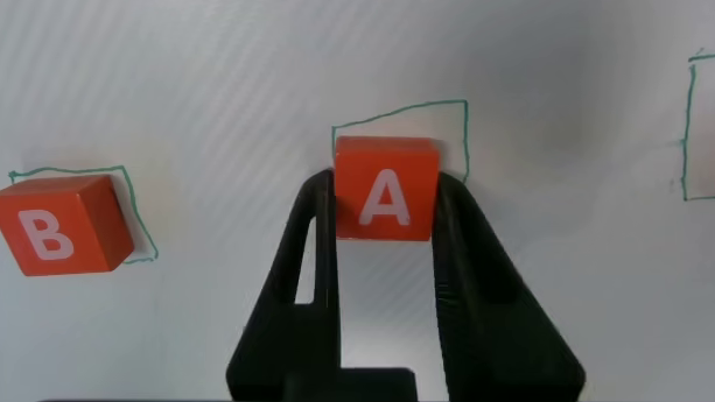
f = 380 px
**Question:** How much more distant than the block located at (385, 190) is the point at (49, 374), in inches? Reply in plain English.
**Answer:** By about 1.9in.

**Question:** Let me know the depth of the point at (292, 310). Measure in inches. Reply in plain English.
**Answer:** The depth is 3.1in.

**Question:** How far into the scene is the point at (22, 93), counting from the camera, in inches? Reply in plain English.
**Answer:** Looks like 4.4in.

